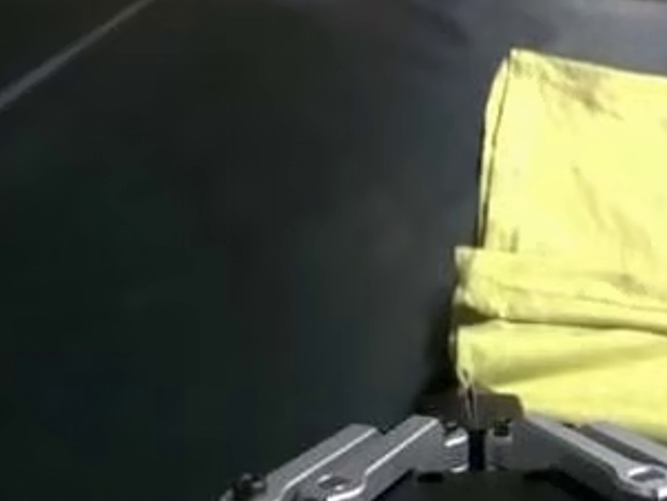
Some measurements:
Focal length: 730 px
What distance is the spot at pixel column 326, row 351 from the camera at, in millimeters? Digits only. 276
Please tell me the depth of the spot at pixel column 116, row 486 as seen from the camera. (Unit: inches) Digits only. 9
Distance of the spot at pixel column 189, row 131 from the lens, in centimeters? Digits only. 42
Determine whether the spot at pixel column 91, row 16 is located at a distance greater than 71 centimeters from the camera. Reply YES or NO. NO
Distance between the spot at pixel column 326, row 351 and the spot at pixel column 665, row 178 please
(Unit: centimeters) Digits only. 21
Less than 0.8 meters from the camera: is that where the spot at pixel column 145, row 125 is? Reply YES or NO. YES
